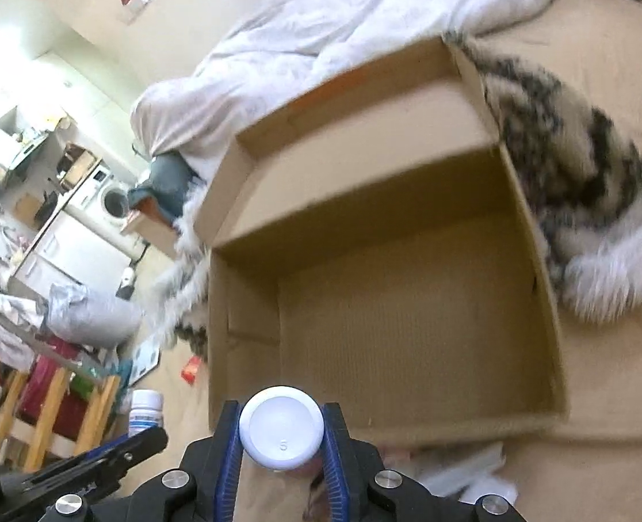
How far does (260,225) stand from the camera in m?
0.32

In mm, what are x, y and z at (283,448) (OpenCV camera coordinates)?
(-11, 58, 98)

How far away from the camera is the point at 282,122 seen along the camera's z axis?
1.382ft

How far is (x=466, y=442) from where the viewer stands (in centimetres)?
22.4

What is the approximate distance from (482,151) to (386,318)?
0.18m

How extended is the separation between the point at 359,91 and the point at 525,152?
0.19 metres

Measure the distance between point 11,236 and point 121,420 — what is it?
2.02m

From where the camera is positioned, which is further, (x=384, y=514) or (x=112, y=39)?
(x=112, y=39)

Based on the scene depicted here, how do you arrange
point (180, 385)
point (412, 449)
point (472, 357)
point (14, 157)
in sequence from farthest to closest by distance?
point (14, 157) > point (180, 385) > point (472, 357) > point (412, 449)

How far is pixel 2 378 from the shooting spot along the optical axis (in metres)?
1.45

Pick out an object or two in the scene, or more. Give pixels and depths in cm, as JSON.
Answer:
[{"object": "box", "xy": [389, 293], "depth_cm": 34.0}, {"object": "white duvet", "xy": [343, 28], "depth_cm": 96.7}]

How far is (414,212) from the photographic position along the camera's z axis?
11.91 inches

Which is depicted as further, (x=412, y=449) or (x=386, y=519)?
(x=412, y=449)

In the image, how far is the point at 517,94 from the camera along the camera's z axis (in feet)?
0.88

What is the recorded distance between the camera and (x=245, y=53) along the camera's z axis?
3.809 ft

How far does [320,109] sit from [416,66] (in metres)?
0.13

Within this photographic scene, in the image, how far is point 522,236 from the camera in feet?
0.92

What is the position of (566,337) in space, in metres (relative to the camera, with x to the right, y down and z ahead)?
(0.211, 0.053, 0.244)
